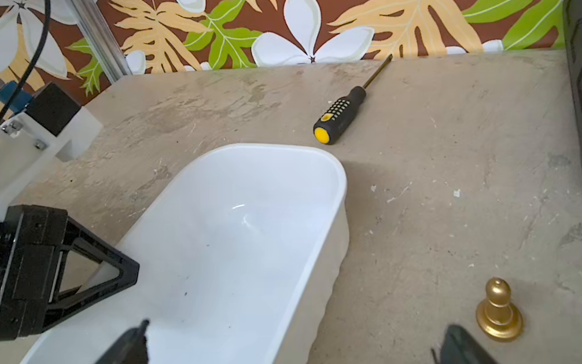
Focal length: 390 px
Is the separation between the spot at pixel <251, 339> and the camera under 10 cm? Yes or no? Answer: no
Is the separation between the spot at pixel <510, 226> and the camera under 20 cm? Yes or no? Answer: no
Is the separation between the spot at pixel <472, 50> and the camera under 80 cm? Yes or no? Answer: yes
Is the separation between the spot at pixel <320, 3> and the camera under 100 cm? Yes or no? Answer: yes
